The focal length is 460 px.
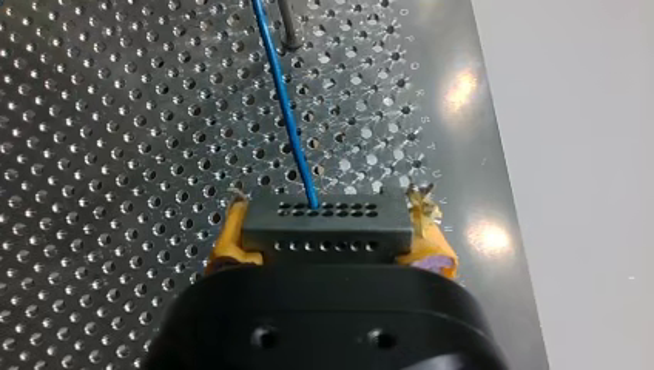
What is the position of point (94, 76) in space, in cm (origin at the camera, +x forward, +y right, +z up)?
(33.8, -16.8, 8.3)

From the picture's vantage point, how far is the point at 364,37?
13.27 inches

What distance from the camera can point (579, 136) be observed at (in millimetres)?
333

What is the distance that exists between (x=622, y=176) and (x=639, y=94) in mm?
61

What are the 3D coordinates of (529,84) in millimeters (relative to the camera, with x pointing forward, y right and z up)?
(335, 148, 77)

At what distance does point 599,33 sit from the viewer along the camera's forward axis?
33.8 centimetres

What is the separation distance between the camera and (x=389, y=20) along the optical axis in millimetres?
336

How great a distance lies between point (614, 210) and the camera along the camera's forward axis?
0.330 metres

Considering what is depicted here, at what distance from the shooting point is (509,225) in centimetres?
32.7

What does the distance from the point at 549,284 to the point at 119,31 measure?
1.183 ft

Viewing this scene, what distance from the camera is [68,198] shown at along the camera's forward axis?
335 millimetres

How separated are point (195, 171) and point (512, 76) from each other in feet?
0.789

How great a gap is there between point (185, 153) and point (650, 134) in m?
0.335

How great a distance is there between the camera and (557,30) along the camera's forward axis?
1.109 feet
